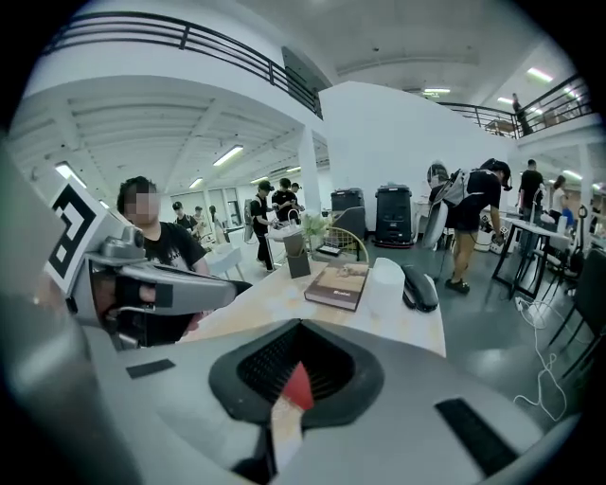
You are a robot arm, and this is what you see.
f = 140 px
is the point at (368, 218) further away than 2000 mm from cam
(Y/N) Y
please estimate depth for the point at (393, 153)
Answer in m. approx. 2.145 m
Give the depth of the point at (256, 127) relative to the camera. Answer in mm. approx. 2161 mm
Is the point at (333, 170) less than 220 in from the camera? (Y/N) Y
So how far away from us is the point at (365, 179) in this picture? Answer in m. approx. 2.537 m
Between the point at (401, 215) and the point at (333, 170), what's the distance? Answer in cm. approx. 166.1 cm
